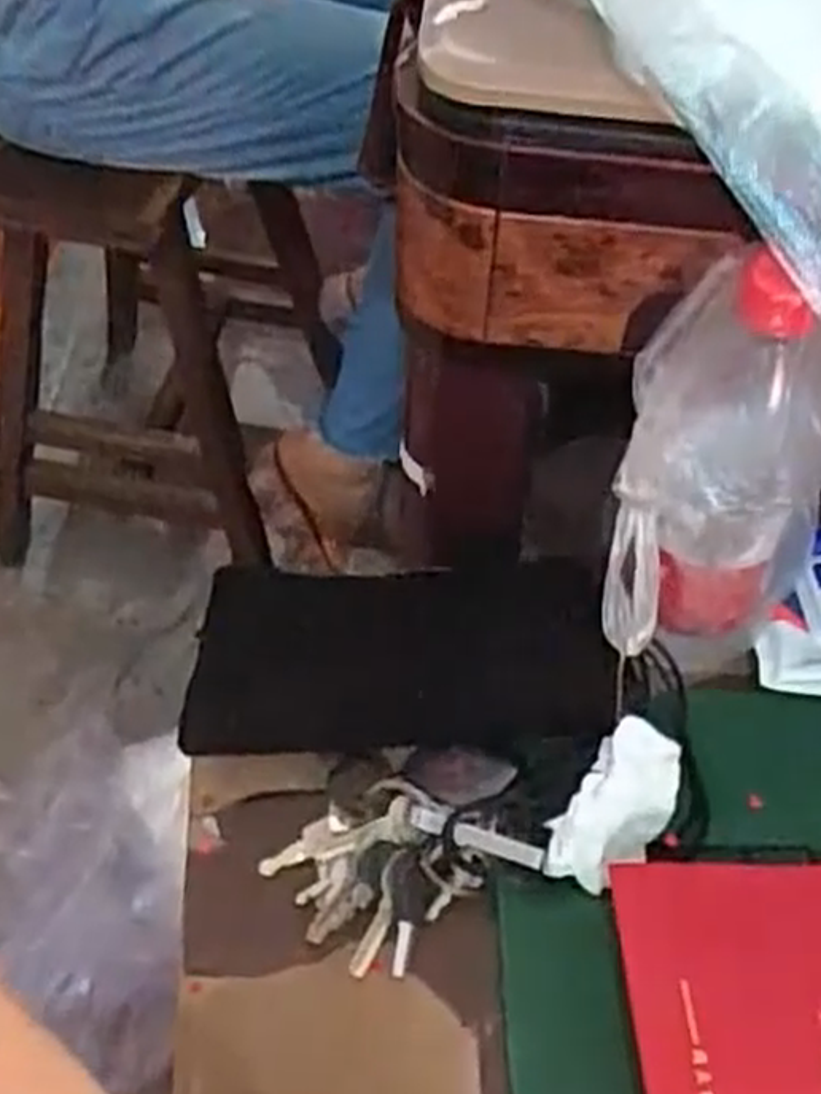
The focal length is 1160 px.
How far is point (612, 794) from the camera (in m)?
0.49
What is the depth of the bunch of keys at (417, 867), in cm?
49.6
